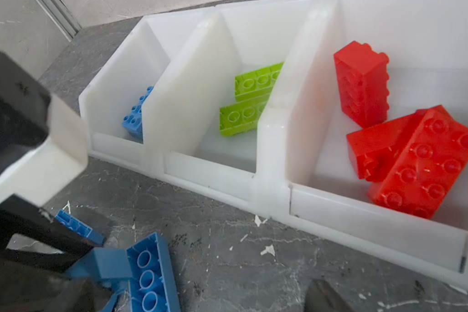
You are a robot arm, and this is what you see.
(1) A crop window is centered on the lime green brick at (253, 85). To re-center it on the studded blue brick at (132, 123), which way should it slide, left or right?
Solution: left
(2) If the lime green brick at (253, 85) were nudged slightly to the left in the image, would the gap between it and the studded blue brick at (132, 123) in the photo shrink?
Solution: yes
